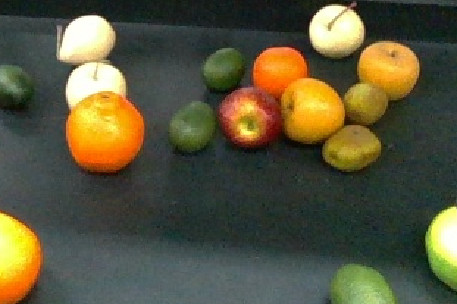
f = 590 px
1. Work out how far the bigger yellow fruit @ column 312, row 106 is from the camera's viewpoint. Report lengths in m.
around 0.738 m
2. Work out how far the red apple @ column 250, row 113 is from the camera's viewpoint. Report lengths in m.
around 0.737 m
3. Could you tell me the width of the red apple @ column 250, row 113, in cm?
around 7.8 cm
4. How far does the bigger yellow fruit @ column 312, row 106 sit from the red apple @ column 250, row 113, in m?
around 0.079 m
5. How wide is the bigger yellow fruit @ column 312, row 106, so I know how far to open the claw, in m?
around 0.080 m
